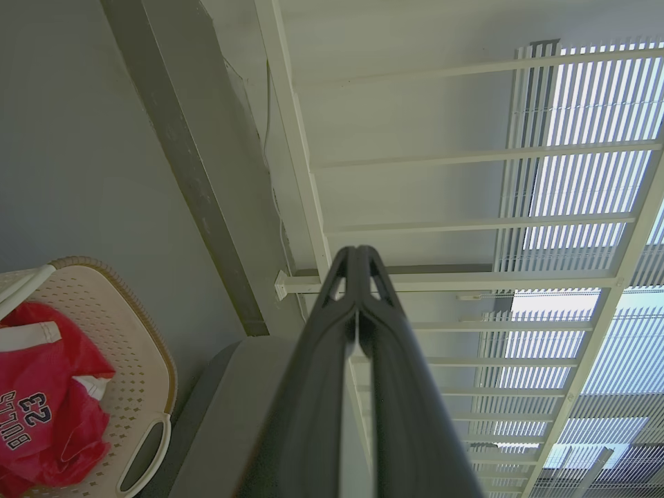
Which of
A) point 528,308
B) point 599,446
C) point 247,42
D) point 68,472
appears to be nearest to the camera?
point 68,472

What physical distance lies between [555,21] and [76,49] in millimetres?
958

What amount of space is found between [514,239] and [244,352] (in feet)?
2.60

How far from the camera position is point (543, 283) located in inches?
36.50

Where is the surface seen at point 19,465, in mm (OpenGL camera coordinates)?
(-306, -213, -323)

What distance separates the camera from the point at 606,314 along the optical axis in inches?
37.21

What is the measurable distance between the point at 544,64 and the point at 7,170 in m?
1.01

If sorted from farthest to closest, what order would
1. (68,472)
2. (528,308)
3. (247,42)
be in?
(528,308)
(247,42)
(68,472)

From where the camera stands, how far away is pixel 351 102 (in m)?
0.92

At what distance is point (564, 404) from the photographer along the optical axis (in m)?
1.20

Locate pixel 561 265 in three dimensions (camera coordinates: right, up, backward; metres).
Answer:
(0.691, -0.049, -0.981)

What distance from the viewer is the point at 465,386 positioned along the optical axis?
1.31 meters

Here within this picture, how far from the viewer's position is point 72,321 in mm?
438

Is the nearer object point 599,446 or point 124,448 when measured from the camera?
point 124,448

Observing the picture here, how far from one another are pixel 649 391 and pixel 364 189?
4.855 feet

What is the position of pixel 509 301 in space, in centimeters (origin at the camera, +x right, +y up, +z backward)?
(56.7, -16.9, -106.1)

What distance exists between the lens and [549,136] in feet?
2.62

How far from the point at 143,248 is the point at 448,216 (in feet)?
2.83

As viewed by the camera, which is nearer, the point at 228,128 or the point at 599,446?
the point at 228,128

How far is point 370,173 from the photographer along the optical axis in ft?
3.39

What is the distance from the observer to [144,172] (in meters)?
0.63

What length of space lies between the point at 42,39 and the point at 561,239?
3.941 ft

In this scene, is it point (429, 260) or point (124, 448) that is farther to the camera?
point (429, 260)
